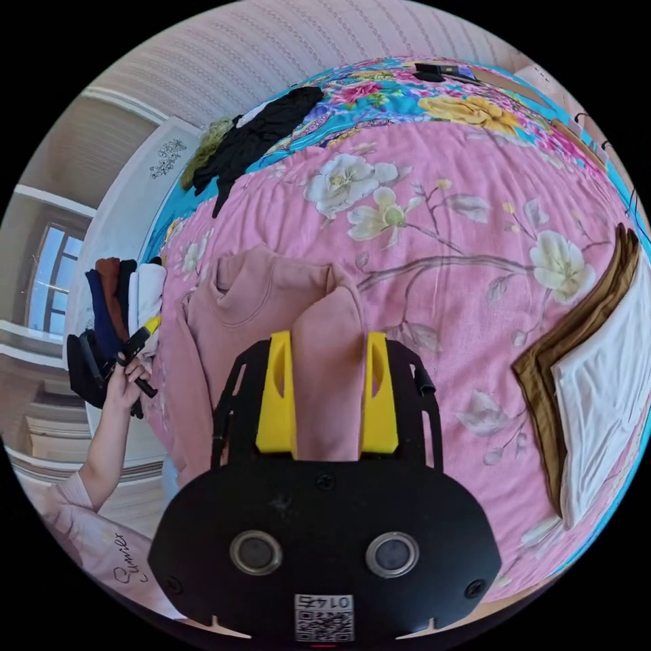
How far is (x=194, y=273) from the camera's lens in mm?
377

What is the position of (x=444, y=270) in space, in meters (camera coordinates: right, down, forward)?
(0.109, -0.056, 0.150)

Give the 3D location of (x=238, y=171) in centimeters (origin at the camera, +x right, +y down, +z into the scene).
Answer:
(-23.3, -42.3, 36.5)

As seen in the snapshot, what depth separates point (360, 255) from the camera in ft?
0.631

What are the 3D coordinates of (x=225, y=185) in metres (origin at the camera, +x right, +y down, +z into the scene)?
(-0.271, -0.392, 0.377)

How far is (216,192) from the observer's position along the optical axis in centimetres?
42.2

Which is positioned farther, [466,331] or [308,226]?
[308,226]

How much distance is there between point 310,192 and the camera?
0.231 m

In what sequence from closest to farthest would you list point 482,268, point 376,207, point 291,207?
point 482,268 → point 376,207 → point 291,207

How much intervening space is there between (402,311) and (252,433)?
156 millimetres

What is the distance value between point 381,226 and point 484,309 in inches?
5.24

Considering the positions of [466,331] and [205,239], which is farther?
[205,239]

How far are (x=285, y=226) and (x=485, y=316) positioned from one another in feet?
0.878

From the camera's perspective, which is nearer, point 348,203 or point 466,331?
point 466,331

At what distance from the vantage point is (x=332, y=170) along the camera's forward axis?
0.710 ft

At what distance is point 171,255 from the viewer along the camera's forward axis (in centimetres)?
47.6

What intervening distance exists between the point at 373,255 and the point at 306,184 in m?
0.172

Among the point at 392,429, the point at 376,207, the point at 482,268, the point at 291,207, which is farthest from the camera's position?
the point at 291,207

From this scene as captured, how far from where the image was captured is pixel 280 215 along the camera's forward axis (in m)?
0.253

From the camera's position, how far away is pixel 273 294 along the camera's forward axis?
226mm

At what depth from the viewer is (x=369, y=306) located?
0.606 feet

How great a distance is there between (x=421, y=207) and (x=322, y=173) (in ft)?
0.521

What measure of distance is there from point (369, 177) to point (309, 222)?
0.099 metres
